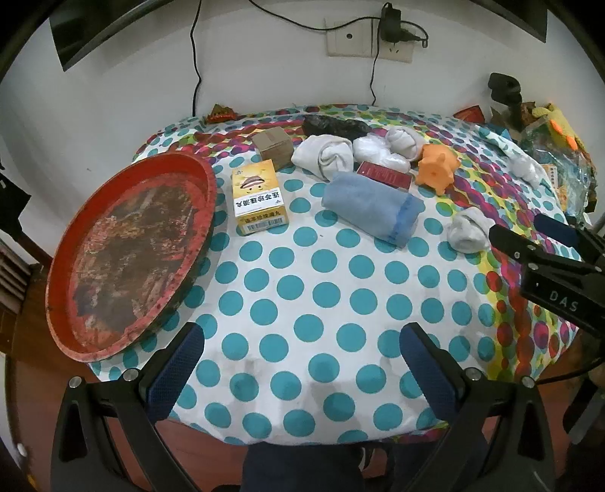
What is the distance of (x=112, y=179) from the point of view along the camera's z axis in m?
0.300

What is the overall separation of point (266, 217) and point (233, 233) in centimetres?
4.6

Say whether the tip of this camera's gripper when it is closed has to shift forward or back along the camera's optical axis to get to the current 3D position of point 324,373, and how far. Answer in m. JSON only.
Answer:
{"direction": "forward", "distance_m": 0.038}

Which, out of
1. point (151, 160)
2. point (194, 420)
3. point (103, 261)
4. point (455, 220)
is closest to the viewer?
point (194, 420)

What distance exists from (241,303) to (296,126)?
32.0 centimetres

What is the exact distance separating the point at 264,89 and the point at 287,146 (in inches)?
9.10

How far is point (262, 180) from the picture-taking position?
24.7 centimetres

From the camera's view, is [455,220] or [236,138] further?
[236,138]

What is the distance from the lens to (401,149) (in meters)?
0.277

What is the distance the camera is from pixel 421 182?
0.861 feet

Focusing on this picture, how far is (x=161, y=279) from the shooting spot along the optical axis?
22.5cm

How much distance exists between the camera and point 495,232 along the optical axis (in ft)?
0.439

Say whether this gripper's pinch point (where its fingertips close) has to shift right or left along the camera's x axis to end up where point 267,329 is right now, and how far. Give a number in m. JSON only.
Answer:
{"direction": "left", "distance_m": 0.029}

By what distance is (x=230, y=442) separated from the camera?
0.143 metres

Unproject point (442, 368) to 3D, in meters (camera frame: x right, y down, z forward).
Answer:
(0.051, 0.041, 0.067)

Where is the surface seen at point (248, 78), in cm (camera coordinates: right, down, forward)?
(-10.5, -35.3, 35.5)

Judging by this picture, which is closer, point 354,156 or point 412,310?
point 412,310

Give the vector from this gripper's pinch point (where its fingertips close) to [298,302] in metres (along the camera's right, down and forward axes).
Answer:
(-0.003, 0.005, 0.072)

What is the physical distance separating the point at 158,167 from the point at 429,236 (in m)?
0.415

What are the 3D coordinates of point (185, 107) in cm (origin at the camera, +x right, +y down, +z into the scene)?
(-25.7, -33.1, 39.1)

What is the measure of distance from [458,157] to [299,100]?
0.326 m

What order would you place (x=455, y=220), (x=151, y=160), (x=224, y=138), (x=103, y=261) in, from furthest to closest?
(x=224, y=138) → (x=151, y=160) → (x=103, y=261) → (x=455, y=220)

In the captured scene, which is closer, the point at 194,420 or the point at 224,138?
the point at 194,420

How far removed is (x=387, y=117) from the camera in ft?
1.226

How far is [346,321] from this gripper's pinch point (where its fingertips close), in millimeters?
74

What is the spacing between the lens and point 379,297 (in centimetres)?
19.8

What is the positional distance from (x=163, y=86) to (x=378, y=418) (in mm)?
637
